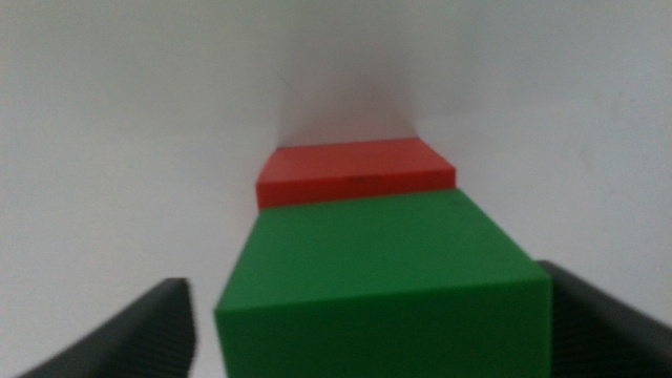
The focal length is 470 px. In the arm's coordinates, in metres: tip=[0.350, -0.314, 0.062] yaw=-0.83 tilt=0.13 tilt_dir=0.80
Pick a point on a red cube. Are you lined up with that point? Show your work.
Red cube: at (355, 172)
Going straight down, the gripper lands at: (351, 233)
Gap right in the picture: about 0.002 m
Gap up in the picture: about 0.030 m
Picture right, in the arm's axes = (cos(yaw), sin(yaw)) = (cos(-0.83), sin(-0.83)) = (0.675, -0.738)
Picture up, in the arm's axes = (-sin(yaw), cos(yaw)) = (0.738, 0.675)
Move = gap right * picture right + gap up * picture up = 0.002 * (0.675, -0.738) + 0.030 * (0.738, 0.675) = (0.023, 0.019) m
New position = tip + move = (0.350, -0.314) + (0.023, 0.019) = (0.373, -0.295) m
Length of the move = sqrt(0.023^2 + 0.019^2) = 0.030 m
Lined up (within 0.02 m)? 0.030 >= 0.02, so no
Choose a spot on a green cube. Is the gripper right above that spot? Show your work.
Green cube: at (383, 278)
Going straight down, the gripper lands at: (351, 233)
Gap right in the picture: about 0.005 m
Gap up in the picture: about 0.020 m (measured parallel to the ground, though from here the point appears below the landing spot)
Picture right, in the arm's axes = (cos(yaw), sin(yaw)) = (cos(-0.83), sin(-0.83)) = (0.675, -0.738)
Picture up, in the arm's axes = (-sin(yaw), cos(yaw)) = (0.738, 0.675)
Move = gap right * picture right + gap up * picture up = 0.005 * (0.675, -0.738) + 0.020 * (0.738, 0.675) = (0.018, 0.010) m
New position = tip + move = (0.350, -0.314) + (0.018, 0.010) = (0.368, -0.304) m
Length of the move = sqrt(0.018^2 + 0.010^2) = 0.021 m
Lined up (within 0.02 m)? 0.021 >= 0.02, so no
